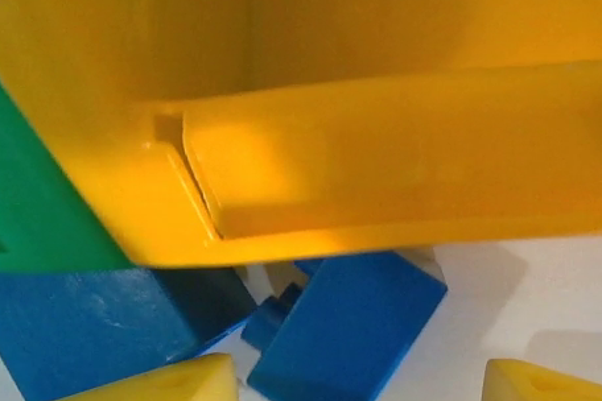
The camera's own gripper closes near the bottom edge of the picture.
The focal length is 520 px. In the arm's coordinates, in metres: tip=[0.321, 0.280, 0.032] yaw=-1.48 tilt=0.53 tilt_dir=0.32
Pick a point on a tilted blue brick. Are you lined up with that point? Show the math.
Tilted blue brick: at (345, 346)
Where the gripper would land: (360, 385)
Error right in the image ≈ 0.000 m
Error up in the image ≈ 0.009 m
Image right, in the arm's axes = (cos(yaw), sin(yaw)) = (cos(-1.48), sin(-1.48)) = (0.091, -0.996)
Image up, in the arm's axes = (-sin(yaw), cos(yaw)) = (0.996, 0.091)
Move = error right · image right + error up · image up = 0.000 · (0.091, -0.996) + 0.009 · (0.996, 0.091) = (0.009, 0.001) m
Goal = tip + move = (0.321, 0.280) + (0.009, 0.001) = (0.330, 0.281) m
Length of the move = √(0.009² + 0.001²) = 0.009 m
Lined up (within 0.02 m)? 0.009 < 0.02, so yes
